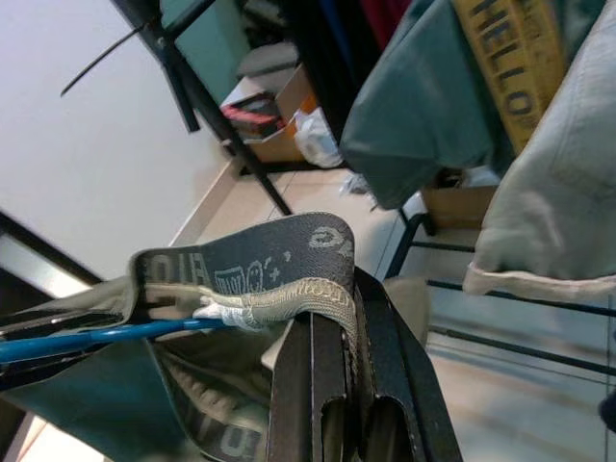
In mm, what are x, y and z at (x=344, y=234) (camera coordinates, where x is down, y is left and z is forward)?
(2, -9, 99)

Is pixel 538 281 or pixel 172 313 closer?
pixel 172 313

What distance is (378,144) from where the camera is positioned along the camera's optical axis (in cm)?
30.2

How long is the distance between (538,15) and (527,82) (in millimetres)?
38

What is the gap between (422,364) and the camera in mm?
72

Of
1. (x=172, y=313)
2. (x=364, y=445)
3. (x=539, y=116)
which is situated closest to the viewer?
(x=364, y=445)

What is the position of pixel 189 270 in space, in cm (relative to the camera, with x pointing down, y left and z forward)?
(1.5, 4.0, 13.1)

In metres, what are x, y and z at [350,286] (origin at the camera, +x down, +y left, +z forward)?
(0.013, -0.009, 0.085)

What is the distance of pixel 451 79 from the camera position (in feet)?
0.89

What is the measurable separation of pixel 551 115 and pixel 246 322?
195 mm

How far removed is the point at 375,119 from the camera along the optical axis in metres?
0.29

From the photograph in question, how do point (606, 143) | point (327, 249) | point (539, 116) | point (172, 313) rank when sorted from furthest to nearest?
point (539, 116)
point (606, 143)
point (172, 313)
point (327, 249)

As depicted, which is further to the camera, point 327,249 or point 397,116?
point 397,116

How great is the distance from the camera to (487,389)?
2.634 feet

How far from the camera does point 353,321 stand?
0.08 metres

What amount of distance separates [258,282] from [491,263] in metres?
0.19

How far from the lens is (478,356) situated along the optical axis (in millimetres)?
849

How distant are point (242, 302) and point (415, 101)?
233 mm

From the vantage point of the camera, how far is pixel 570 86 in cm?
19.7

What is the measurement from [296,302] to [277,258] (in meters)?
0.02

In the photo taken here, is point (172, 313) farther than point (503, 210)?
No

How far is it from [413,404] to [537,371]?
88.5 cm

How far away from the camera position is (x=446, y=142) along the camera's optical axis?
0.30m
